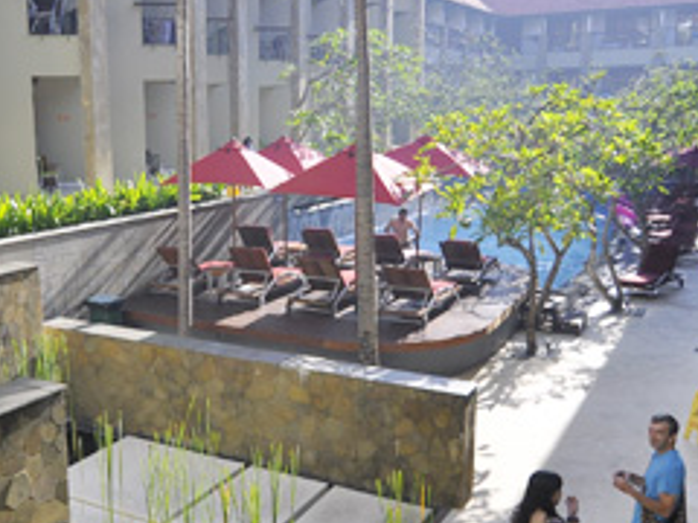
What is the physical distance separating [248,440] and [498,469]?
2374 millimetres

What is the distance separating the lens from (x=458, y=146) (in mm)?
12093

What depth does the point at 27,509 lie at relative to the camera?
5188 mm

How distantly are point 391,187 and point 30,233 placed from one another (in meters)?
4.83

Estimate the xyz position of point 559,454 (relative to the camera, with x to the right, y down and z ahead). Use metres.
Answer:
(2.01, 1.90, 9.00)

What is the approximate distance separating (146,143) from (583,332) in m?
13.3

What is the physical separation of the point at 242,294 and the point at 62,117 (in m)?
9.88

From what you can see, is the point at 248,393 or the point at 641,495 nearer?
the point at 641,495

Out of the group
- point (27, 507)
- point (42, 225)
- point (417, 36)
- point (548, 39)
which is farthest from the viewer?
point (548, 39)

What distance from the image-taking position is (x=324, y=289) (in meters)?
12.6

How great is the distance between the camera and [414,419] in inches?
303

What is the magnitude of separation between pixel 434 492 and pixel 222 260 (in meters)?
7.86

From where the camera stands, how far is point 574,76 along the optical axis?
50.1m

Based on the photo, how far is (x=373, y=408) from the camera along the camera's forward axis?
7.82 metres

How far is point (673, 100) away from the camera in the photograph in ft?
63.8

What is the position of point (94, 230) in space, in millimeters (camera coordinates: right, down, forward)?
(-3622, -433, 12014)

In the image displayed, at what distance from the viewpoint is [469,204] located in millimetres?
11986

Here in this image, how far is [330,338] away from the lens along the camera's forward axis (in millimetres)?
11452

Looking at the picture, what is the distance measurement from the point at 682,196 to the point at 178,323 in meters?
14.0

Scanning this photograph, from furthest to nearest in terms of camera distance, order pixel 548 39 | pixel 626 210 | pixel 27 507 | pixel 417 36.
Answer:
pixel 548 39 → pixel 417 36 → pixel 626 210 → pixel 27 507

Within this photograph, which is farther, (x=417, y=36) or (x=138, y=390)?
(x=417, y=36)

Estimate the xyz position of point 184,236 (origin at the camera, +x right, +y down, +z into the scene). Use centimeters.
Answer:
(-221, -33, 1145)

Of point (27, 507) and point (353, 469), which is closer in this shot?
point (27, 507)
